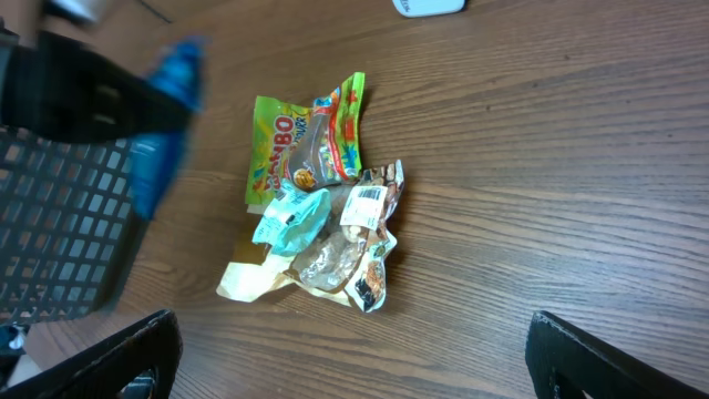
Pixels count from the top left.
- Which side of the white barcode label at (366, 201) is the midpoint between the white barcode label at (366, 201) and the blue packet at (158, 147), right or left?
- Left.
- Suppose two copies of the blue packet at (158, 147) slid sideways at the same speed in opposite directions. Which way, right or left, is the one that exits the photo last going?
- Right.
